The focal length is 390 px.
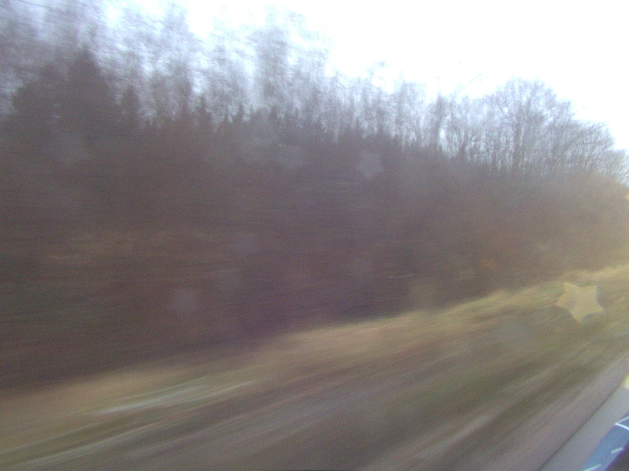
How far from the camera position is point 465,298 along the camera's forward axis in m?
10.4

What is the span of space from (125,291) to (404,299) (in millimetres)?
7758

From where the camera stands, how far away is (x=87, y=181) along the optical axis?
8.51 m

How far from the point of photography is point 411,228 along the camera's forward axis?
11.4 metres

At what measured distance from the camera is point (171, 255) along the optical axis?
229 inches

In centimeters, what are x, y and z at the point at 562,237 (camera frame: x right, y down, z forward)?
(1357, 11, 2135)

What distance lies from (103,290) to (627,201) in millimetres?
33091

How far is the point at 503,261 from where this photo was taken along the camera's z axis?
14.3 metres

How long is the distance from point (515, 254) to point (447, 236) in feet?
13.9

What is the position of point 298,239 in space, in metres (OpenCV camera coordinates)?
(-0.37, 0.09, 8.74)

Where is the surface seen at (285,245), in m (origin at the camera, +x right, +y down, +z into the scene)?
(-0.62, 0.21, 8.30)

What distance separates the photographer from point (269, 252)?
25.4 ft

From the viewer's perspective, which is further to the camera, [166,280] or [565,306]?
[565,306]

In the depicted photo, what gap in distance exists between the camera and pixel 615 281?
1324cm

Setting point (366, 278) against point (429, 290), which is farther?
point (429, 290)

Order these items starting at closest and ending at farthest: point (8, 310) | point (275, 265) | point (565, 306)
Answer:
1. point (8, 310)
2. point (275, 265)
3. point (565, 306)

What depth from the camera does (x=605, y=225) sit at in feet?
80.4

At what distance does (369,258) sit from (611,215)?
2766 centimetres

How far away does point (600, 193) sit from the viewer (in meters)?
26.4

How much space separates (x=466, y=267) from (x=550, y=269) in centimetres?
681

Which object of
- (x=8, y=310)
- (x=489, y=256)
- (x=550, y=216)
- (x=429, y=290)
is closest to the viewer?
(x=8, y=310)

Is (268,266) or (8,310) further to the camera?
(268,266)

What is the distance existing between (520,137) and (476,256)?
3023 centimetres
